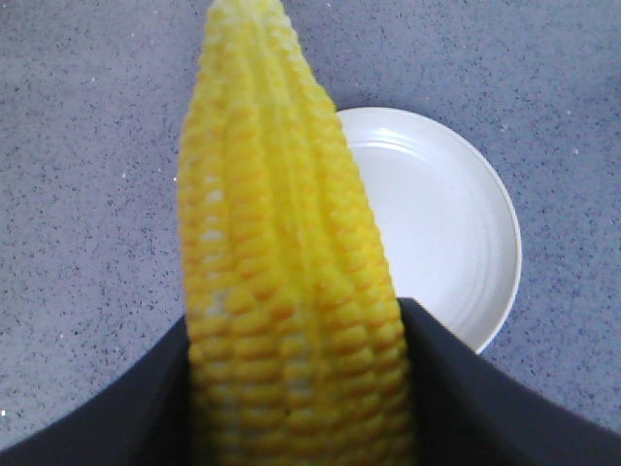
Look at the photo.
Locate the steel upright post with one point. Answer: No steel upright post in view.
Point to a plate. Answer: (456, 234)
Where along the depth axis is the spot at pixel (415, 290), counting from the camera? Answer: 14 inches.
